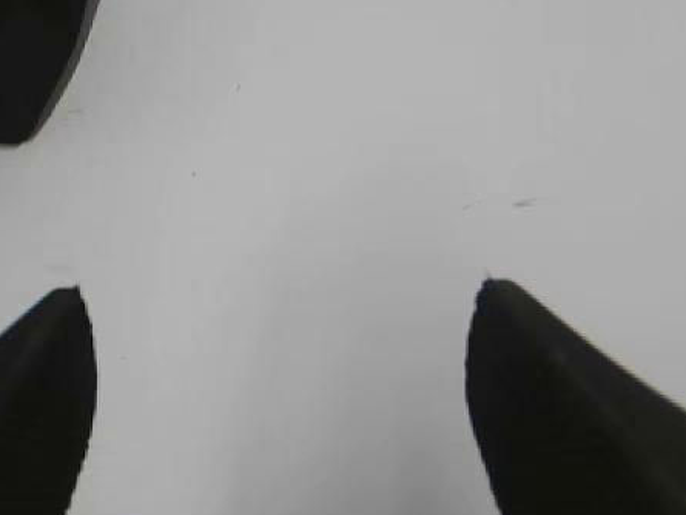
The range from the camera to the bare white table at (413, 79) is 43.5cm.
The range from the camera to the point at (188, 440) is 33.2cm.
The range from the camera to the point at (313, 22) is 45.1cm.
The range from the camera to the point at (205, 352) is 35.1cm.
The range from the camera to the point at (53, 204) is 37.9cm.
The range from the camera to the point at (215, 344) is 35.3cm.
